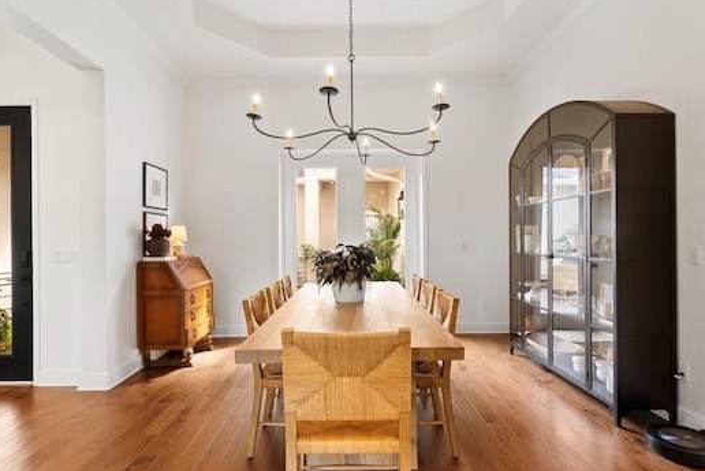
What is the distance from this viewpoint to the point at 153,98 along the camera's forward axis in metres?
4.32

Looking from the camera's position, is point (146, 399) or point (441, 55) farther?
point (441, 55)

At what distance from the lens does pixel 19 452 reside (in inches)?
92.4

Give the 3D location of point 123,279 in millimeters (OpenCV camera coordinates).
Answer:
(-1942, 372, 3639)

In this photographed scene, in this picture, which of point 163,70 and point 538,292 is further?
point 163,70

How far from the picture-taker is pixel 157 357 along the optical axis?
4.24m

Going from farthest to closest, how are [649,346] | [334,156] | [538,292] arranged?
[334,156] → [538,292] → [649,346]

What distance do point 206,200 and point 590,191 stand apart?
158 inches

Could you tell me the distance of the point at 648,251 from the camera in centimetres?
271

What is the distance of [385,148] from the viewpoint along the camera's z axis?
17.6ft

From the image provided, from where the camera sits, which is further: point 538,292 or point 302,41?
point 302,41

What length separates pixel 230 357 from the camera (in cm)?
426

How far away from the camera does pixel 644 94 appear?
9.81 ft

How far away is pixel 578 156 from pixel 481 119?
229cm

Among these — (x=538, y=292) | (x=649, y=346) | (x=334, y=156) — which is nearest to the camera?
(x=649, y=346)

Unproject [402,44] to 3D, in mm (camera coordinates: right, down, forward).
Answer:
(528, -2036, 4677)

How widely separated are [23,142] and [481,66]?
4551 millimetres

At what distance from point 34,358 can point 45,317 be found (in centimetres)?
35

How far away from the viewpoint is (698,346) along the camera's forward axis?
254 cm

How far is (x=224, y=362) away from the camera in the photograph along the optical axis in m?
4.08

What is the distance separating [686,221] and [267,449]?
2.79m

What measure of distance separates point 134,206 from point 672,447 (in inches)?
165

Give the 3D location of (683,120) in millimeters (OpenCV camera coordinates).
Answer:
(1986, -687, 2657)
